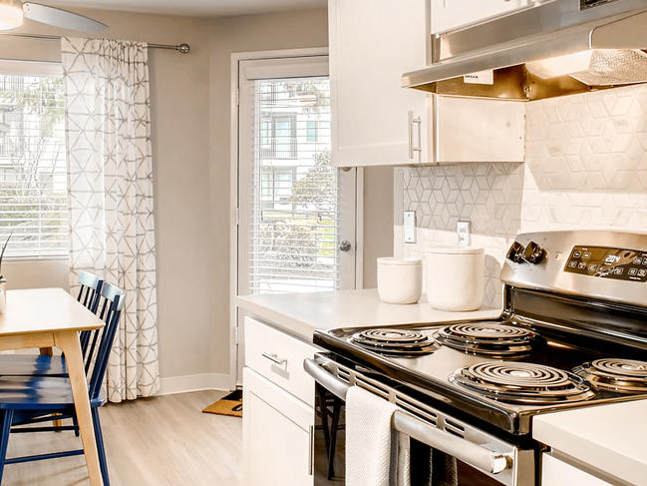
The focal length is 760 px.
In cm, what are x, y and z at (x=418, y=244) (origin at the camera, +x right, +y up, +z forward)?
(35, 0, 285)

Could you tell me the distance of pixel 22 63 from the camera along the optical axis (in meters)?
4.43

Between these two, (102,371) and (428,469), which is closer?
(428,469)

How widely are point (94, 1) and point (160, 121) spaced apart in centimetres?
84

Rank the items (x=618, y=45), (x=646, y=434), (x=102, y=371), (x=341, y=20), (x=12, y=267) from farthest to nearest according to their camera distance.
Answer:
1. (x=12, y=267)
2. (x=102, y=371)
3. (x=341, y=20)
4. (x=618, y=45)
5. (x=646, y=434)

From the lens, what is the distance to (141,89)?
4648mm

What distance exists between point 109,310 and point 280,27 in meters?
2.36

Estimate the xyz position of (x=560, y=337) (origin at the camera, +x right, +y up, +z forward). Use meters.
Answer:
(0.59, -0.23, 1.94)

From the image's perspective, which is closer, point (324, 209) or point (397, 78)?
point (397, 78)

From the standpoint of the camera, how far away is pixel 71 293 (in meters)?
4.49

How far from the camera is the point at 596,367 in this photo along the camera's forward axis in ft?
5.17

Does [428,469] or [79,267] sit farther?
[79,267]

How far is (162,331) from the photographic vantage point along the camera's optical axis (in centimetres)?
493

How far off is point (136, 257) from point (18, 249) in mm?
702

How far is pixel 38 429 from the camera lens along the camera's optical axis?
3.51 m

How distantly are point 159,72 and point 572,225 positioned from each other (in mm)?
3381

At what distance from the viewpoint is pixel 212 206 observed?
16.4ft

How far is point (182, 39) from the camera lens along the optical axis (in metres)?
4.86

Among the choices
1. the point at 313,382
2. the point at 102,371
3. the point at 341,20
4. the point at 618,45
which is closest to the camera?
the point at 618,45

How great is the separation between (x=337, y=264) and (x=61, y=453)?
6.66 ft

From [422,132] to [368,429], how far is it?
0.91 metres

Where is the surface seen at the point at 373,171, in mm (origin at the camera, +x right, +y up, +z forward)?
(303, 455, 4746)

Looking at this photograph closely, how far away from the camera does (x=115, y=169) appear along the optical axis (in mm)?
4605
